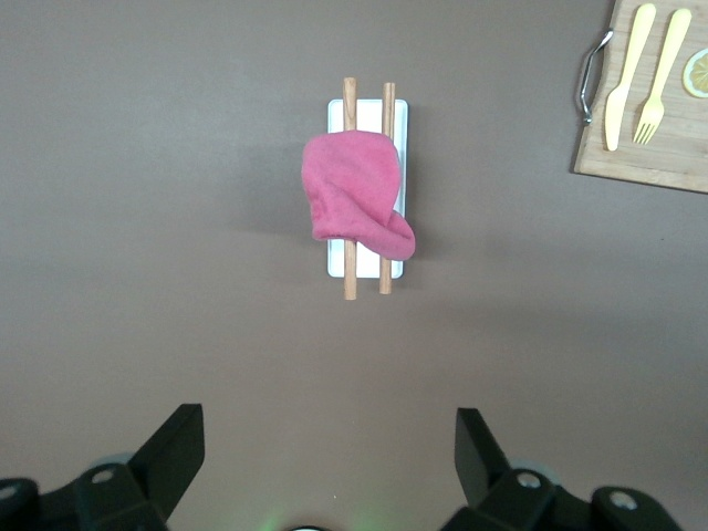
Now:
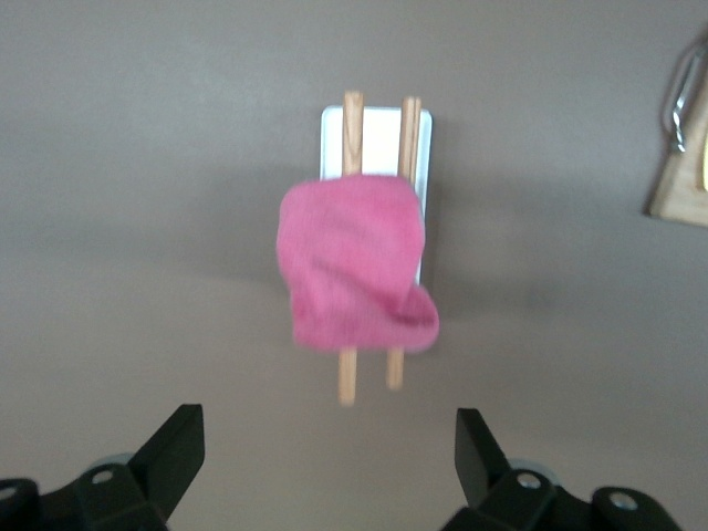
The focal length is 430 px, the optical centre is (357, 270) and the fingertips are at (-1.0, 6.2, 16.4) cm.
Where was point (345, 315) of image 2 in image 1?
[346, 215]
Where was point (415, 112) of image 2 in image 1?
[391, 92]
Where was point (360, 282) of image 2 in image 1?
[357, 199]
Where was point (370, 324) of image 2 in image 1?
[364, 224]
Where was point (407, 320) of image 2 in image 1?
[390, 229]
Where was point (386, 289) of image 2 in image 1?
[375, 207]
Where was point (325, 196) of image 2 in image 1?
[333, 142]
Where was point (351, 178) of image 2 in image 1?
[349, 132]
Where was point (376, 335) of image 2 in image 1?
[368, 232]
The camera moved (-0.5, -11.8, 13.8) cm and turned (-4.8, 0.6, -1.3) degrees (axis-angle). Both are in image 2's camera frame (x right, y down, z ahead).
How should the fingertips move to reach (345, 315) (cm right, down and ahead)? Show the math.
In image 1: (346, 215)
Lens distortion: small
Corrected for the turn = (346, 215) rotated by (4.8, -0.6, 1.3) degrees = (343, 178)
Disparity in y = 178 − 315 = -137 px
Pixels from centre = 178 − 270 = -92 px
Depth = (focal length × move down − pixels from centre × move ahead) ÷ disparity = (430 × (-11.8) − (-92) × 13.8) ÷ (-137) = (-5074 − (-1269.6)) ÷ (-137) = -3804.4 ÷ (-137) = 27.8 cm
Right of the camera = (x − centre x) × depth ÷ focal length = (345 − 357) × 27.8 ÷ 430 = -0.8 cm
Down from the camera = (y − centre y) × depth ÷ focal length = (315 − 270) × 27.8 ÷ 430 = 2.9 cm
Offset = (right, down, depth) − fingertips = (-0.8, 2.9, 27.8) − (-1.0, 6.2, 16.4) = (0.2, -3.3, 11.4) cm
Between the fingers? no
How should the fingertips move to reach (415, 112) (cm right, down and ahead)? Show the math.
In image 1: (391, 92)
Lens distortion: small
Corrected for the turn = (391, 92) rotated by (4.8, -0.6, 1.3) degrees = (392, 49)
Disparity in y = 49 − 112 = -63 px
Pixels from centre = 49 − 270 = -221 px
Depth = (focal length × move down − pixels from centre × move ahead) ÷ disparity = (430 × (-11.8) − (-221) × 13.8) ÷ (-63) = (-5074 − (-3049.8)) ÷ (-63) = -2024.2 ÷ (-63) = 32.1 cm
Right of the camera = (x − centre x) × depth ÷ focal length = (415 − 357) × 32.1 ÷ 430 = 4.3 cm
Down from the camera = (y − centre y) × depth ÷ focal length = (112 − 270) × 32.1 ÷ 430 = -11.8 cm
Offset = (right, down, depth) − fingertips = (4.3, -11.8, 32.1) − (-1.0, 6.2, 16.4) = (5.3, -18.0, 15.7) cm
Between the fingers? no
